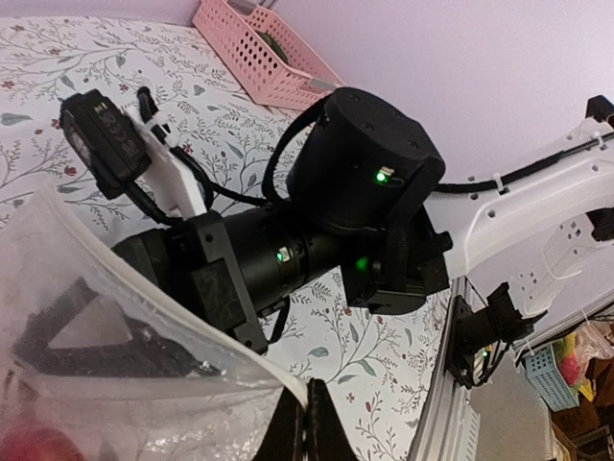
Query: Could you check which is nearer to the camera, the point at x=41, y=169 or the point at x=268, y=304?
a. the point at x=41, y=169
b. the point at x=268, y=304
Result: b.
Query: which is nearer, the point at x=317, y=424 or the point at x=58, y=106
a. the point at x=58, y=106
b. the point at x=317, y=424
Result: b.
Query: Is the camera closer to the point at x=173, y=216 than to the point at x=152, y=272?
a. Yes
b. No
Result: b.
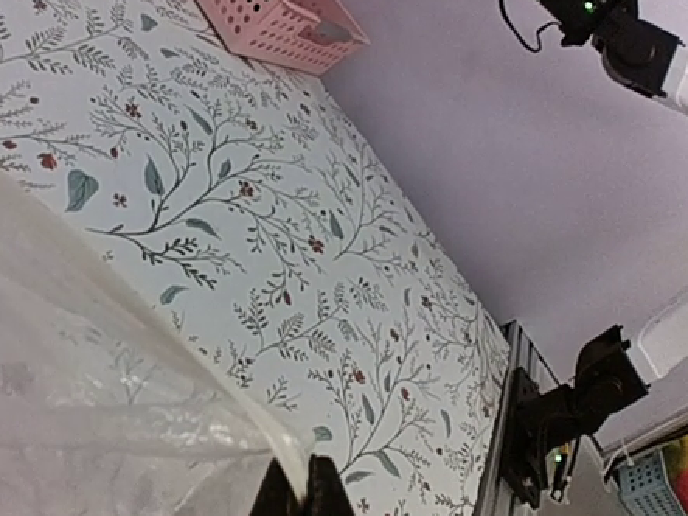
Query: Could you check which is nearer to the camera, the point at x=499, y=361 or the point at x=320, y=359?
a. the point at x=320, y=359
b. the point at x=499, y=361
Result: a.
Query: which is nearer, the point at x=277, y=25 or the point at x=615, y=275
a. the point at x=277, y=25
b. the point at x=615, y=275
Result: a.
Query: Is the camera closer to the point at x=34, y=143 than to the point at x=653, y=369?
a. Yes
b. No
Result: a.
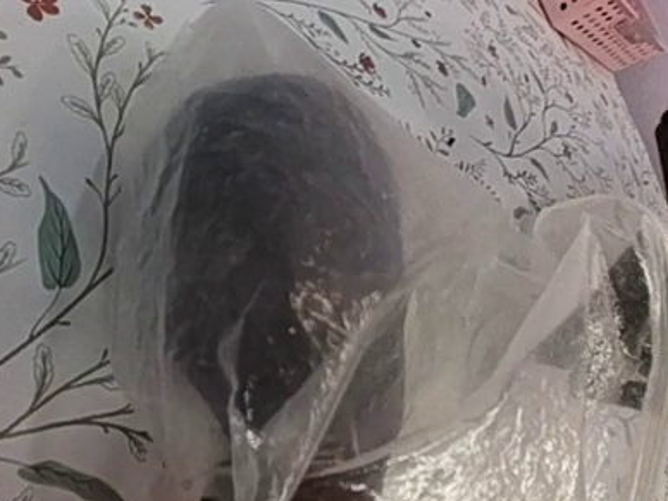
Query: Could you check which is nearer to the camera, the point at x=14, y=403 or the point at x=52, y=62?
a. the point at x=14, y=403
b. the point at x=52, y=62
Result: a.
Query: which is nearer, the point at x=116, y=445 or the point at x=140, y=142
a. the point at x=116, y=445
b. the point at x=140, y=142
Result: a.
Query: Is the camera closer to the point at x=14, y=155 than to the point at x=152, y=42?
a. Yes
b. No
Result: a.
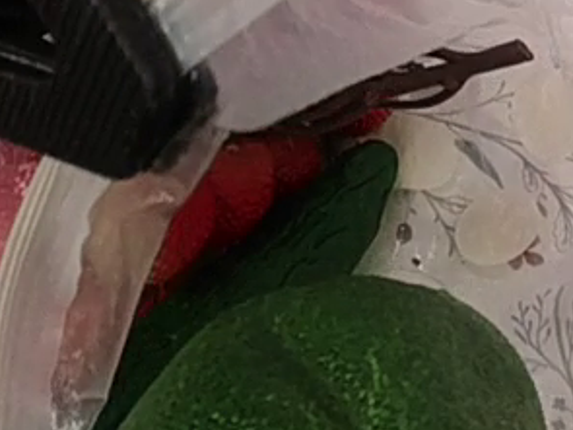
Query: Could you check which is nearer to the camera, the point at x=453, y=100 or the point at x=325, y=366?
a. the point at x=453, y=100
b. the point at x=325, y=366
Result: b.
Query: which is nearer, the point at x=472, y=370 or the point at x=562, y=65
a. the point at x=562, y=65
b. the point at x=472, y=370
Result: b.
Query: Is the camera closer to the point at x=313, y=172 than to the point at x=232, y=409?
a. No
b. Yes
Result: a.
